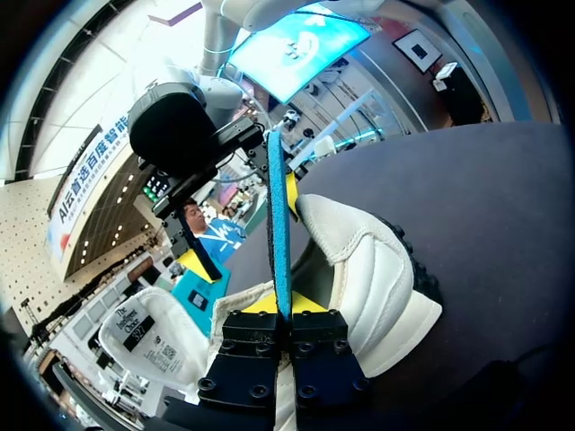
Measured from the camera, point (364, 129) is 316.7 cm away.
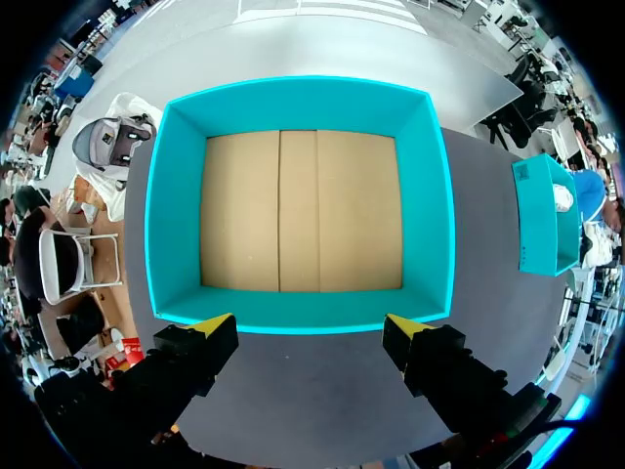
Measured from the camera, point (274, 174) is 33.0 cm away.
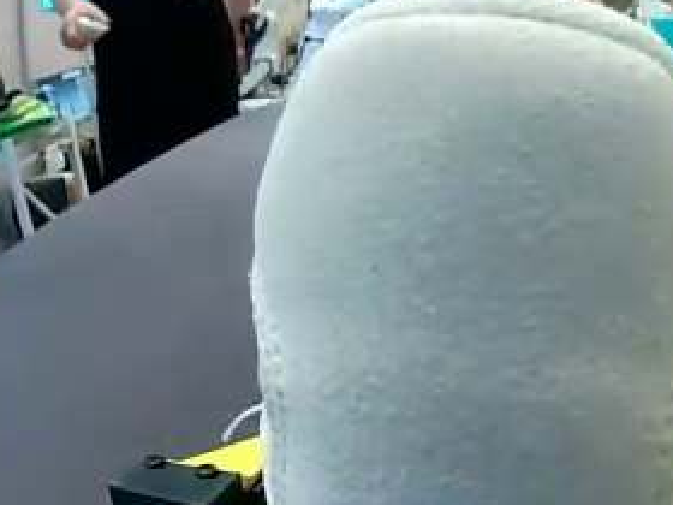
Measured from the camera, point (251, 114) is 84.4 cm away.
